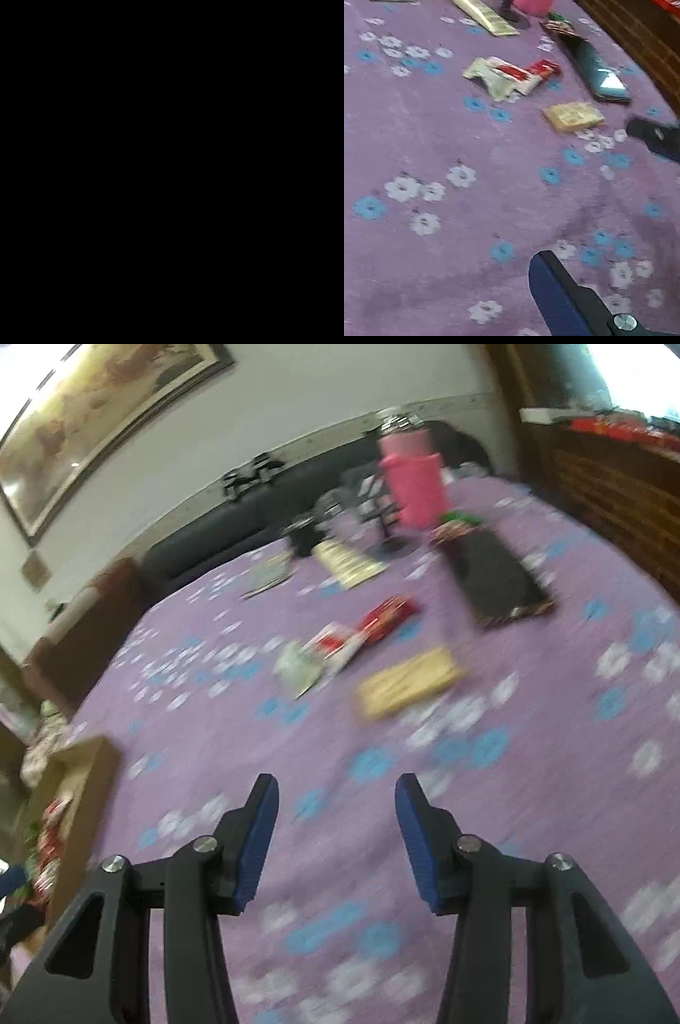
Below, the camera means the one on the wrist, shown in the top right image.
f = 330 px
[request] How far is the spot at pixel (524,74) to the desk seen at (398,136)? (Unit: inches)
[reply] Close to 7.3 in.
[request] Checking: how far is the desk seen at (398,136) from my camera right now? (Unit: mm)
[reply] About 264 mm from the camera.
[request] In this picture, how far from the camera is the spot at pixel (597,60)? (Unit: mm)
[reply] About 495 mm from the camera.
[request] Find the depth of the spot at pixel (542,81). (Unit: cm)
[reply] Roughly 40.2 cm.
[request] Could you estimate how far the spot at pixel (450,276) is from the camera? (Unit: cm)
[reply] Depth: 20.5 cm.
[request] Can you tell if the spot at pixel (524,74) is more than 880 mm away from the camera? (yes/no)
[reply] no
